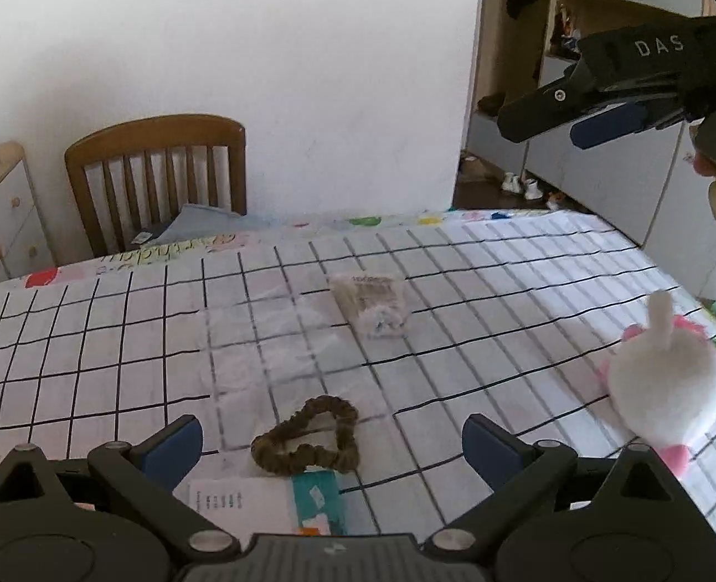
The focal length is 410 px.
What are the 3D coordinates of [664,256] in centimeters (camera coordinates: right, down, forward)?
(154.9, -20.2, 166.5)

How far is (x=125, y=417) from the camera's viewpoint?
0.246m

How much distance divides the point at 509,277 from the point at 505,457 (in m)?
0.341

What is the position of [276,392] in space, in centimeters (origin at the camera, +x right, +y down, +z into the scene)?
(-5.7, 7.0, 27.8)

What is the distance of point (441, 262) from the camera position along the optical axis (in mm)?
425

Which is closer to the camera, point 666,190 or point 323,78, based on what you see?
point 323,78

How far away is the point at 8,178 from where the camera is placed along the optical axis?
642 mm

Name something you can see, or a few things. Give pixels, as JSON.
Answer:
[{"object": "brown scrunchie", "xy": [307, 442]}]

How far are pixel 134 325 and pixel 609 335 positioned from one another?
0.441 metres

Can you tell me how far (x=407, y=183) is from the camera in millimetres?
1288

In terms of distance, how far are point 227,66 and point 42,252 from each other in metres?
0.653

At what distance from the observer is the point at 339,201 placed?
123.0cm

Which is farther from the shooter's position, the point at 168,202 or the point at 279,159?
the point at 279,159

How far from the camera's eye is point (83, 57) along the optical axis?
2.271ft

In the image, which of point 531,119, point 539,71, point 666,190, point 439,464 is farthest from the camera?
point 539,71

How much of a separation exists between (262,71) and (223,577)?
42.19 inches

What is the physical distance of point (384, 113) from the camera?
111.5cm

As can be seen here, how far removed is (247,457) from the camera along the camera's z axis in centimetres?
23.5
